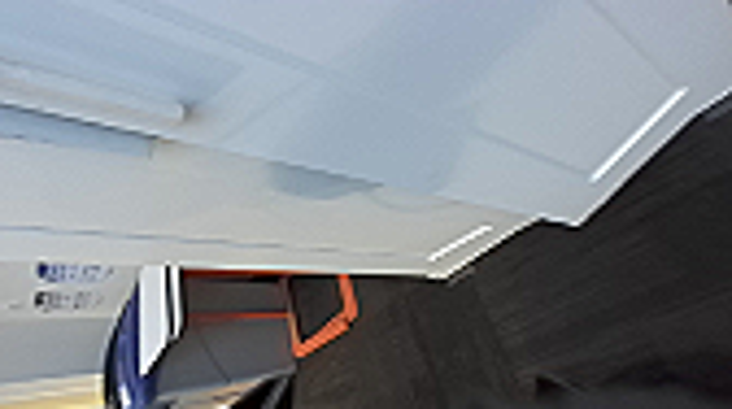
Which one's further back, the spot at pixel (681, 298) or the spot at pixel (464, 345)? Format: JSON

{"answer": "spot at pixel (464, 345)"}

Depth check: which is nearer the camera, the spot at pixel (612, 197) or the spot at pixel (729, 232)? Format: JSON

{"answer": "spot at pixel (729, 232)"}

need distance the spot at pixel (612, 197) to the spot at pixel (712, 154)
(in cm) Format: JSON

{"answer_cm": 18.5}

